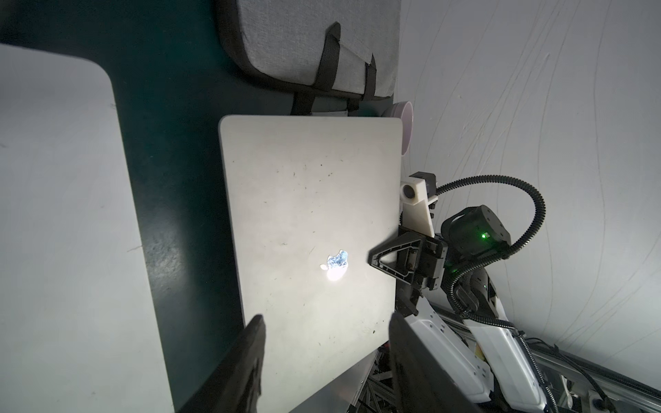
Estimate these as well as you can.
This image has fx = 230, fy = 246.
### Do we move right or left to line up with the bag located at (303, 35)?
Left.

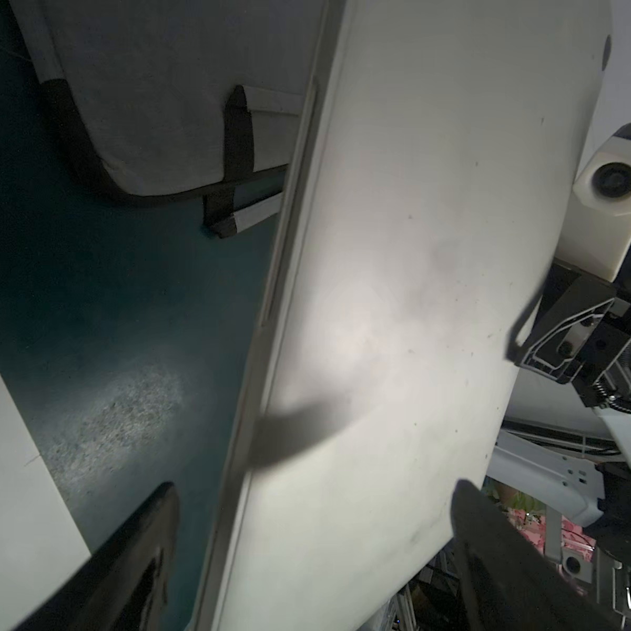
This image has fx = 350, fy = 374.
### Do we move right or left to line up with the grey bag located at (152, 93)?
Left.

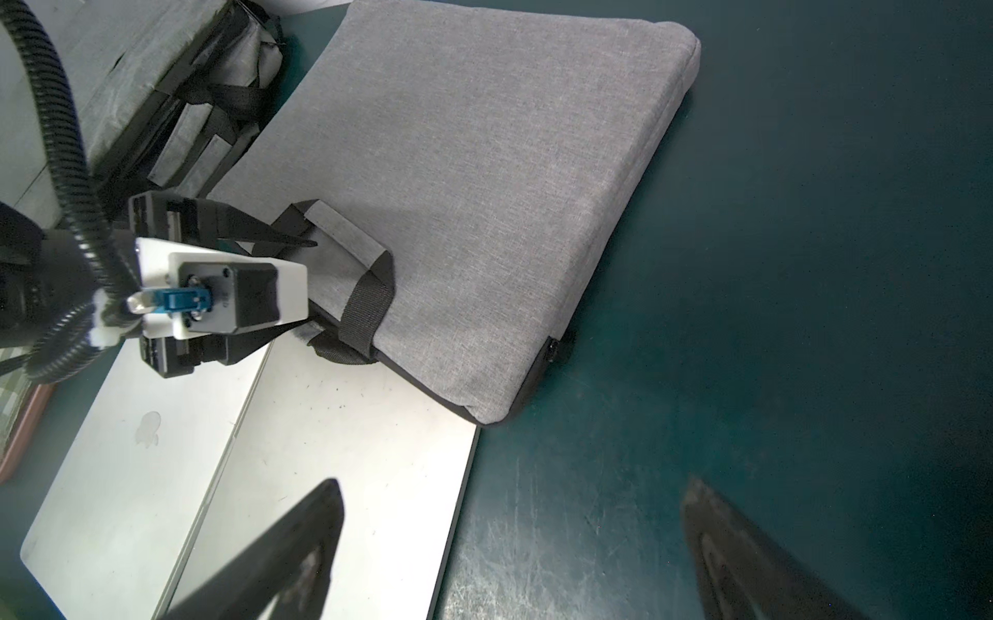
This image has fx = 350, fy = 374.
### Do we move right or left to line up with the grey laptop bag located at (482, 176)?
Left.

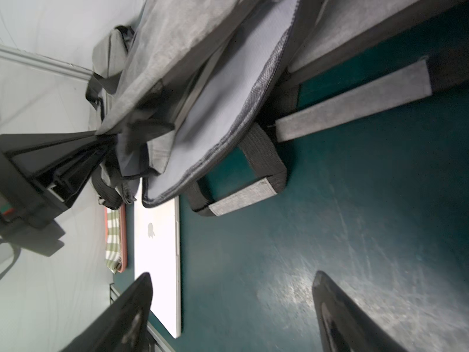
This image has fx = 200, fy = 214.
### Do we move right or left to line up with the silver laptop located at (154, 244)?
Left.

